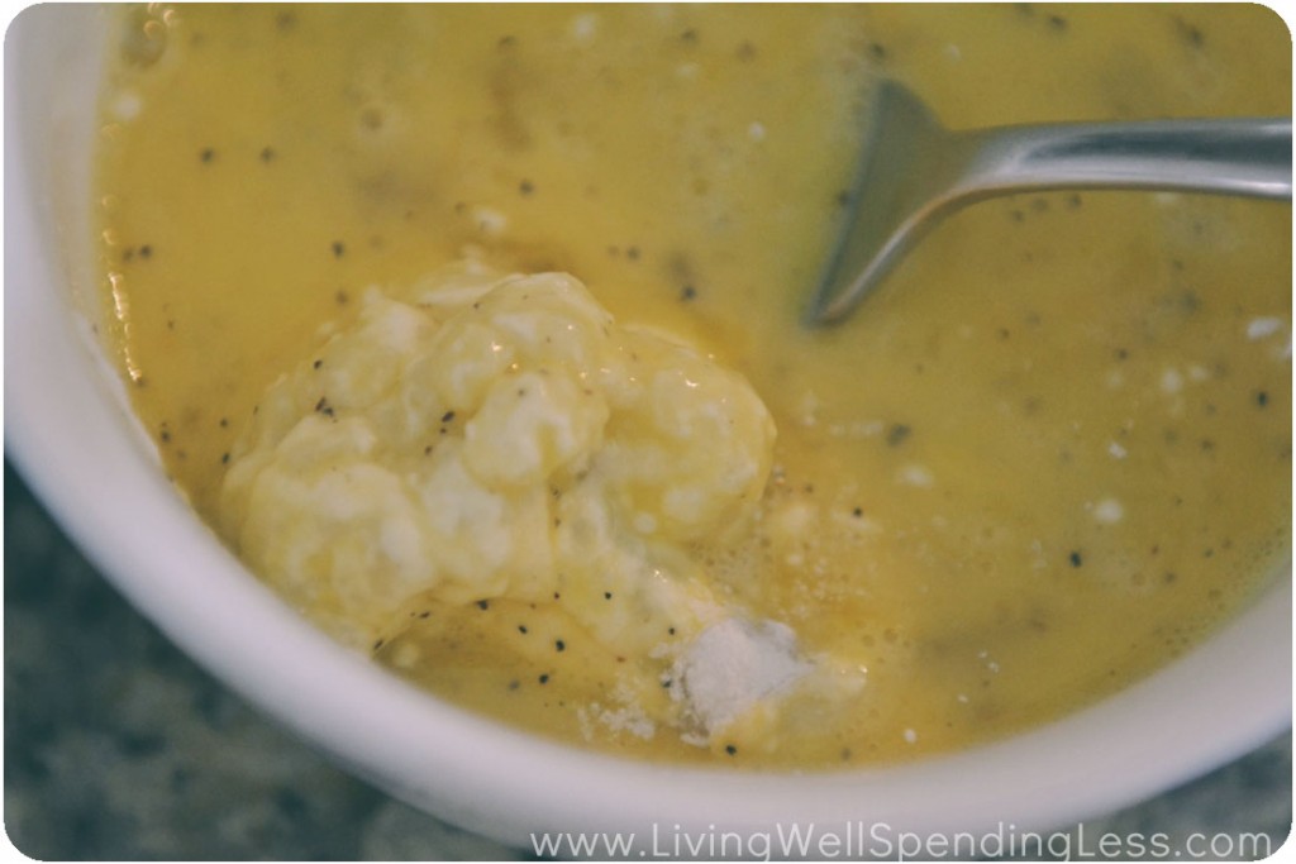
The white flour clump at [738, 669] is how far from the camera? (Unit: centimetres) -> The depth is 23.0 centimetres.
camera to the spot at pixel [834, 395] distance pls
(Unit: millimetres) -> Depth: 247 millimetres.
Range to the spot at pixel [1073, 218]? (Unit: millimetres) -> The camera is 257 millimetres from the spot at pixel [1073, 218].
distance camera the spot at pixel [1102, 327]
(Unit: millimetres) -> It's about 253 millimetres away.
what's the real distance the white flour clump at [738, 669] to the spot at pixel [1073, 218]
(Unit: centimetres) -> Just about 6.9 centimetres.
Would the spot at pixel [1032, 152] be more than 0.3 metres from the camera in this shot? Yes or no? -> No
